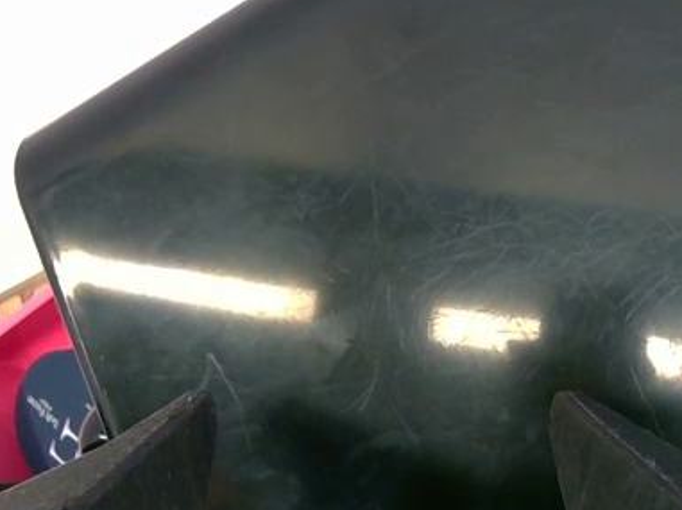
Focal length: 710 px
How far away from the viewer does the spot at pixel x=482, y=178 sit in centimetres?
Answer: The image puts the spot at pixel x=482, y=178 at a depth of 16.0 centimeters.
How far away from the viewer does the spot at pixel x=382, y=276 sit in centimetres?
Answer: The image puts the spot at pixel x=382, y=276 at a depth of 16.5 centimeters.
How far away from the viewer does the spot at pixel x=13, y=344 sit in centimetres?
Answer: The image puts the spot at pixel x=13, y=344 at a depth of 33.3 centimeters.
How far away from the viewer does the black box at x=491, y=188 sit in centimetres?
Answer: The image puts the black box at x=491, y=188 at a depth of 16.0 centimeters.
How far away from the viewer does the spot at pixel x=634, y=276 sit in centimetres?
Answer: The image puts the spot at pixel x=634, y=276 at a depth of 14.7 centimeters.
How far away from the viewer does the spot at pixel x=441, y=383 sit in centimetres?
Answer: The image puts the spot at pixel x=441, y=383 at a depth of 15.7 centimeters.
